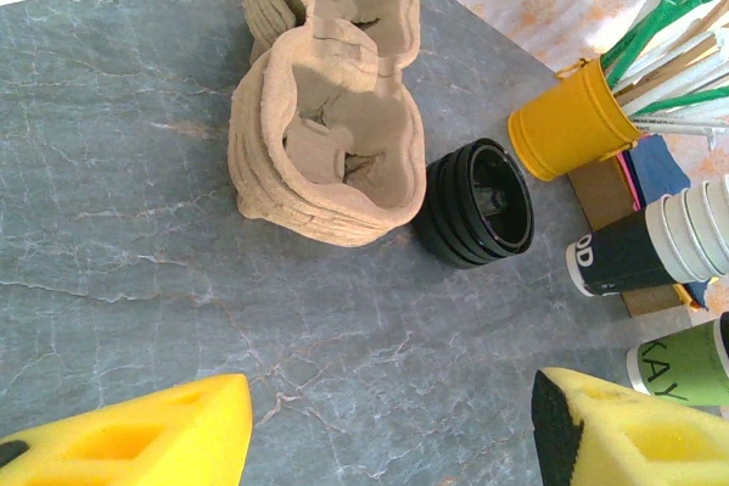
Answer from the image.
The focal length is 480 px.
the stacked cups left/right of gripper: right
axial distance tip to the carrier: 220 mm
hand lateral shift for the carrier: left: 38 mm
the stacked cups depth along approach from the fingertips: 311 mm
